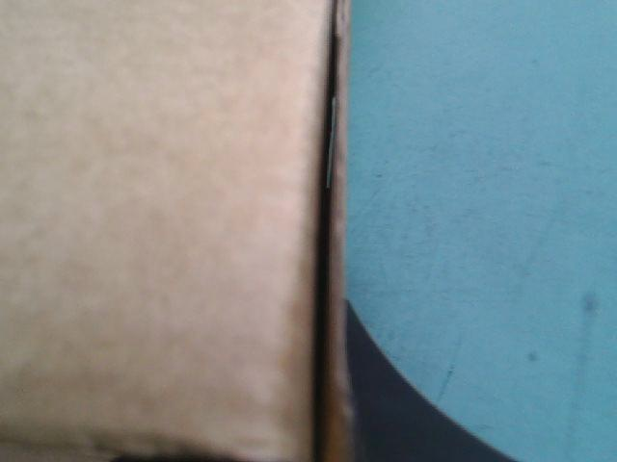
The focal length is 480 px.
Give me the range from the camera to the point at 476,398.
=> Estimated at 21.4 centimeters.
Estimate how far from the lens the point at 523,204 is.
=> It's roughly 25.0 centimeters from the lens.
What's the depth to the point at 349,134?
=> 27.8 centimeters.
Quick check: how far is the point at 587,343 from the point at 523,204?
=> My estimate is 7.2 centimeters.
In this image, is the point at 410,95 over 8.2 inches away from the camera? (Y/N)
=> Y
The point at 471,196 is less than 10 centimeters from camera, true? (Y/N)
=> N
